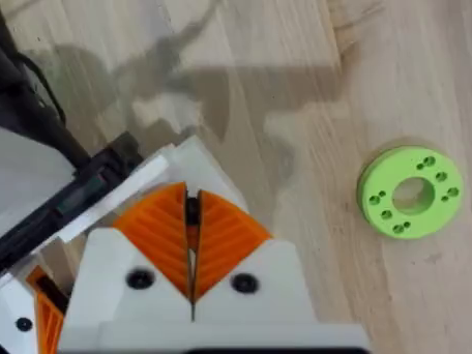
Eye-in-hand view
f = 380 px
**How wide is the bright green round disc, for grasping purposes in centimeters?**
8.8

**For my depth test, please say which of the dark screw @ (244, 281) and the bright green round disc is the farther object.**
bright green round disc

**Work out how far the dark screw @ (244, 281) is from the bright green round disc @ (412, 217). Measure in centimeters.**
29.6

